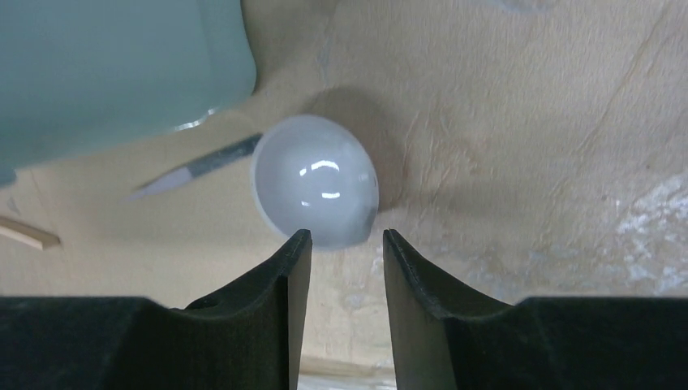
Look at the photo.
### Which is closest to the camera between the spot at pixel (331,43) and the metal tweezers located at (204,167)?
The spot at pixel (331,43) is closest.

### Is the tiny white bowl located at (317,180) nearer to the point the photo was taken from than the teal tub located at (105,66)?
No

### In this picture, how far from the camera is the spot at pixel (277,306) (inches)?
Roughly 3.1in.

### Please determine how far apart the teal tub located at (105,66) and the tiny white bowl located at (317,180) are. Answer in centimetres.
Around 9.1cm, point to point.

